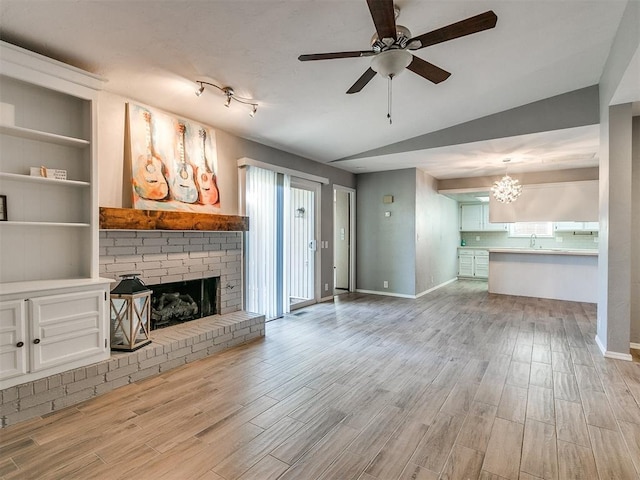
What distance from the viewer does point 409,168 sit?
6.42m

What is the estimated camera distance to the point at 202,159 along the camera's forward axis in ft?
12.6

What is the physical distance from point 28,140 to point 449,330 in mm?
4896

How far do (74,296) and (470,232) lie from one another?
943cm

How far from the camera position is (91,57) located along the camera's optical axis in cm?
261

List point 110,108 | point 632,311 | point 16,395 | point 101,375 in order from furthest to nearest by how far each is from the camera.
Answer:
point 632,311
point 110,108
point 101,375
point 16,395

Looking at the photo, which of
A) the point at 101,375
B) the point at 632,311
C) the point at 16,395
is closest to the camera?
the point at 16,395

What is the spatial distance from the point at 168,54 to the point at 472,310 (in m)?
5.46

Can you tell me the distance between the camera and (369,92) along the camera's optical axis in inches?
139

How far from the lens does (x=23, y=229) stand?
257 centimetres

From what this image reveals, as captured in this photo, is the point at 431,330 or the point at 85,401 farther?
the point at 431,330

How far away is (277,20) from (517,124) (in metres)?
3.50

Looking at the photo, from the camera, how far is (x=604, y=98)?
11.4 ft

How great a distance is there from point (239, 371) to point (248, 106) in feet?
9.24

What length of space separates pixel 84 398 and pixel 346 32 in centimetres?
353

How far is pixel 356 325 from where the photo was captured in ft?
14.8

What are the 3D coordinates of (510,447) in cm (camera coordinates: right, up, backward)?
(115, -125, -193)

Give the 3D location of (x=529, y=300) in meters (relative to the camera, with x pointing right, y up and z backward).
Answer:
(4.08, -1.18, -6.23)

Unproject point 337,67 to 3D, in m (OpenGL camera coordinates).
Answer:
(0.16, 1.62, -3.00)

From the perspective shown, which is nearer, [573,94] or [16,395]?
[16,395]

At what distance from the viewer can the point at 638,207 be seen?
3732mm

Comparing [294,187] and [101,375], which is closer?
[101,375]

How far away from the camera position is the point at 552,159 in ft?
18.2
